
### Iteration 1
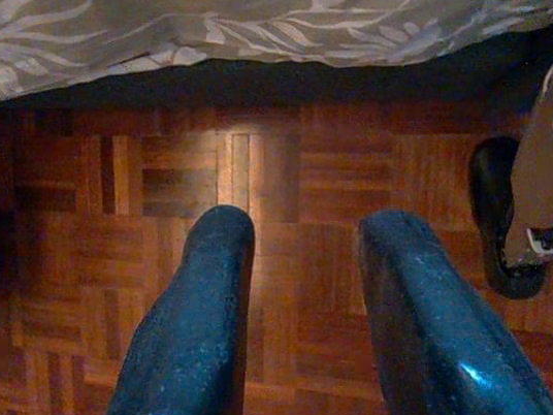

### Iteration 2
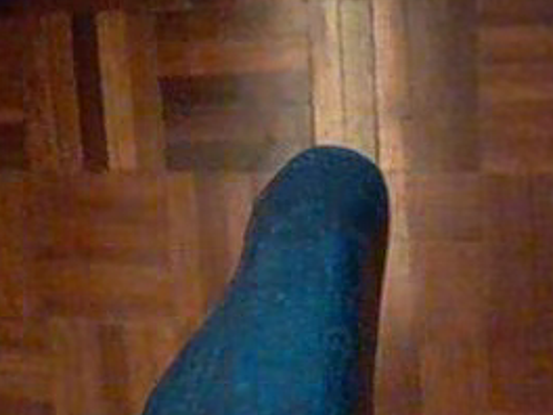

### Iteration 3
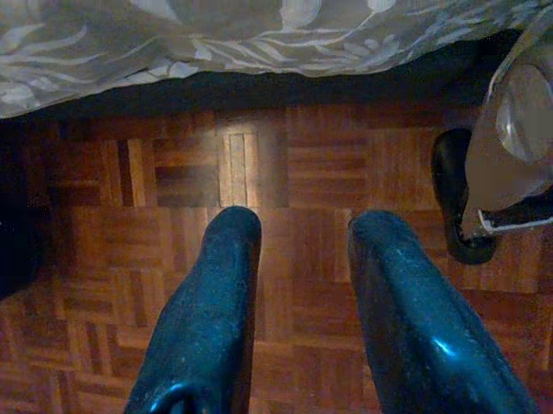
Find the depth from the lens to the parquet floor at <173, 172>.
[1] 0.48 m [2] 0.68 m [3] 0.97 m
2
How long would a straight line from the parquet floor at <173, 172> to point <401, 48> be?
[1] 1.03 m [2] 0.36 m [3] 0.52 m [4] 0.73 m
3
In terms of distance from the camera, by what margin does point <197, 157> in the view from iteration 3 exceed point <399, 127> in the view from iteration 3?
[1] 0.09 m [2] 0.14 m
1
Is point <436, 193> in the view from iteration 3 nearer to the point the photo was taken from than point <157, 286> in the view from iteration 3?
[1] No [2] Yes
2
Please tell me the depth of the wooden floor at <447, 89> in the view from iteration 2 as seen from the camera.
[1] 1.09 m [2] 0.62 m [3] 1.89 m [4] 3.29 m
2
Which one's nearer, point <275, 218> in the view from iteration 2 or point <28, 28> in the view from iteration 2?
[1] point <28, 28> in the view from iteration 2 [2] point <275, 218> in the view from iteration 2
2
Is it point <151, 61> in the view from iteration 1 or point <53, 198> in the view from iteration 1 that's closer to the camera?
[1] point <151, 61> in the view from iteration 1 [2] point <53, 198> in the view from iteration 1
1
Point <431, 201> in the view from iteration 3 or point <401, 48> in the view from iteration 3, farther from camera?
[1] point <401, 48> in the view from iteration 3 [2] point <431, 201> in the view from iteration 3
2
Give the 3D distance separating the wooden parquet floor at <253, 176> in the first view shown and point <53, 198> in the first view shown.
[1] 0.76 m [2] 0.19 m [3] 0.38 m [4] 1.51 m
3
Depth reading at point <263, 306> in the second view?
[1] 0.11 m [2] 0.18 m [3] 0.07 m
3
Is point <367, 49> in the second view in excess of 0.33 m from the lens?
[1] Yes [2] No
1
